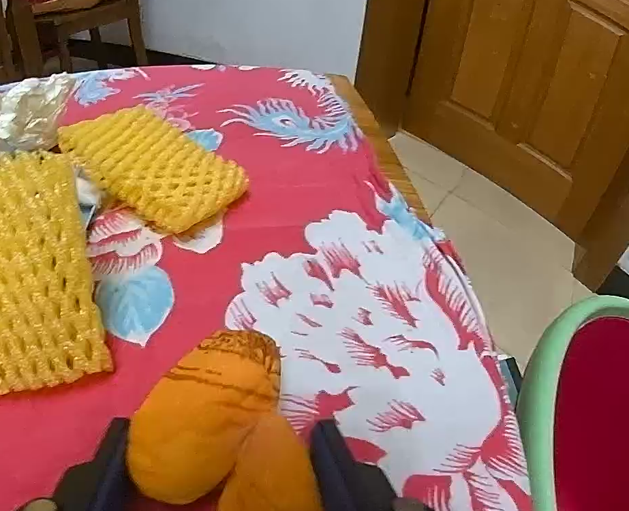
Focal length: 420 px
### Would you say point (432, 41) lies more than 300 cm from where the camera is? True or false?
False.

